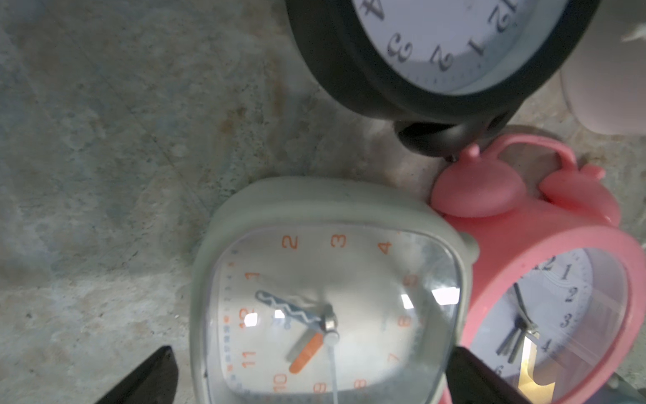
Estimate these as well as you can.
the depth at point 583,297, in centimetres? Maybe 14.8 cm.
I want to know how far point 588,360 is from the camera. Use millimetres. 148 mm, roughly.
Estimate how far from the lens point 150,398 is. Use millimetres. Looks like 77 mm.
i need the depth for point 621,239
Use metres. It's about 0.119 m away.
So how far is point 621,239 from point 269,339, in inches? About 5.7 in, straight-line.
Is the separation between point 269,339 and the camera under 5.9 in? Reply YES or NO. YES
